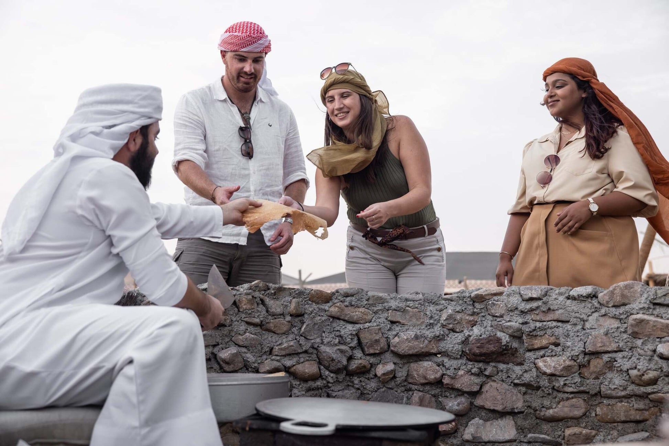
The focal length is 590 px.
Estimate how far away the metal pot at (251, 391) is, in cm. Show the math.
Endpoints: (209, 395), (289, 392)
Actual size ≈ 34.4 cm
Apparent size = √((289 − 209)² + (395 − 392)²) = 80 px
Distance = focal length × actual size ÷ apparent size = 590 × 34.4 ÷ 80 = 253.7 cm
